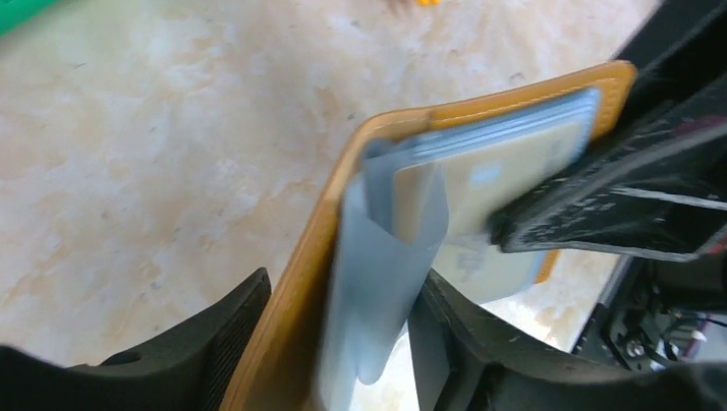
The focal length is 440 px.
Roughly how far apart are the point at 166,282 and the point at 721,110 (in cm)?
21.5

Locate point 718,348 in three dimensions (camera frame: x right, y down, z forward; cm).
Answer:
(39.5, 16.0, 49.8)

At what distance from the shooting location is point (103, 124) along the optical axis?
19.5 cm

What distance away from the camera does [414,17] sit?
305mm

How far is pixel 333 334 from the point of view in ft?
0.344

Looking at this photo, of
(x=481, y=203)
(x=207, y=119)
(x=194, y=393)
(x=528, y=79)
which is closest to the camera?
(x=194, y=393)

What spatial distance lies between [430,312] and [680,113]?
90 millimetres

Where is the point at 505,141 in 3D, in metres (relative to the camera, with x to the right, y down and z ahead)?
(0.036, -0.016, 0.115)

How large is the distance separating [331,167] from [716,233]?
177mm

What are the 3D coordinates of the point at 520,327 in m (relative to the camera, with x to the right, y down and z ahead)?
(0.118, 0.092, 0.332)

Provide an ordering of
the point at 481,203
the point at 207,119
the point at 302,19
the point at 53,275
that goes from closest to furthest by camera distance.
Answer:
the point at 481,203
the point at 53,275
the point at 207,119
the point at 302,19

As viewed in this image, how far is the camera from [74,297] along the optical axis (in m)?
0.182

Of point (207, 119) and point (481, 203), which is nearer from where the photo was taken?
point (481, 203)

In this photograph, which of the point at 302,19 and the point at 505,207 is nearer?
the point at 505,207

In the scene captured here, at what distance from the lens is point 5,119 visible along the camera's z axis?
0.176m

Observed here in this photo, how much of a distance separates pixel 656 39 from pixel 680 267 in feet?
1.111

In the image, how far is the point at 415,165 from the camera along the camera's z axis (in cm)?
11.1

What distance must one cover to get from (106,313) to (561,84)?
197mm

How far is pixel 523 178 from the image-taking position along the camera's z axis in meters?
0.128

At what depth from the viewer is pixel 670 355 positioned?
1.407ft

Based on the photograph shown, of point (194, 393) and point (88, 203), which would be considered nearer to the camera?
point (194, 393)

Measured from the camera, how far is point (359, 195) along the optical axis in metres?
0.102

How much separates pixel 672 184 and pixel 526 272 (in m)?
0.055
